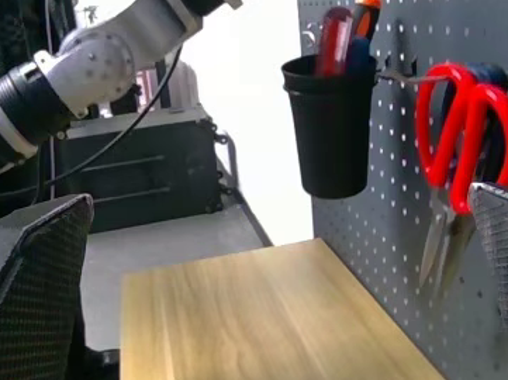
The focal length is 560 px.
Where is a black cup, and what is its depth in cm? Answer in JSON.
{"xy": [341, 171], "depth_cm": 48.9}
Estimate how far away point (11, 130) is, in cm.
41.1
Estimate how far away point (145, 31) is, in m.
0.402
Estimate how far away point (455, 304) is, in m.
0.446
